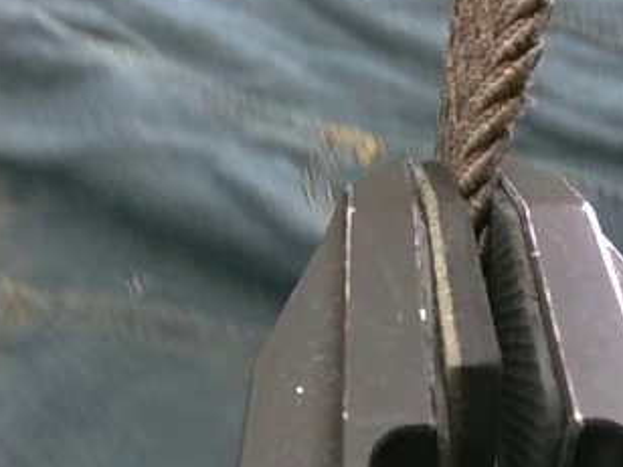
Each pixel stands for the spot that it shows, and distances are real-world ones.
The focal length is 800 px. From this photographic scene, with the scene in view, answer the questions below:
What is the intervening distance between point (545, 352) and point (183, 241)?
6.86 inches

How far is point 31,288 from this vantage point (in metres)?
0.240

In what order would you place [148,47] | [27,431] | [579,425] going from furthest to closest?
[148,47], [27,431], [579,425]

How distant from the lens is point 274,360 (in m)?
0.066

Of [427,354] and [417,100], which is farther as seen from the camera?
[417,100]

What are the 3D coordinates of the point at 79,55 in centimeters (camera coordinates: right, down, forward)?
(-7.6, -5.9, 27.1)

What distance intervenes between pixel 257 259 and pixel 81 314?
0.175 feet

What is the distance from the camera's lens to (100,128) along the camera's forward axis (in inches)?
9.79

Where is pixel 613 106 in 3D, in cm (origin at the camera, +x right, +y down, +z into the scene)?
(8.8, -3.7, 22.4)

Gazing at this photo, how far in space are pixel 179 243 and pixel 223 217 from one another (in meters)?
0.015

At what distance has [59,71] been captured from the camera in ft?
0.875

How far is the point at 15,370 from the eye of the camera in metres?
0.226

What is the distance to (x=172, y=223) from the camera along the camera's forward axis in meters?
0.229

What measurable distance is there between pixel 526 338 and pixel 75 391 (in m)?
0.176

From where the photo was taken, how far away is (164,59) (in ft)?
0.907

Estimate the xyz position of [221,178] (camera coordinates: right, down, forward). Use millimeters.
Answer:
(-25, -16, 230)

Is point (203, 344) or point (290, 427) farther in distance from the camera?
point (203, 344)

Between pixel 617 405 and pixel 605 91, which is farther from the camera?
pixel 605 91

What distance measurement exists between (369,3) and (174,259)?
11.9cm

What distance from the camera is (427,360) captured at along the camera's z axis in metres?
0.062

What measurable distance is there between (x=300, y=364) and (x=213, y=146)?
7.03 inches

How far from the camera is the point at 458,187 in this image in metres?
0.082

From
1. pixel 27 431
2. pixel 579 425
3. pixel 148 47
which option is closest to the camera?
pixel 579 425
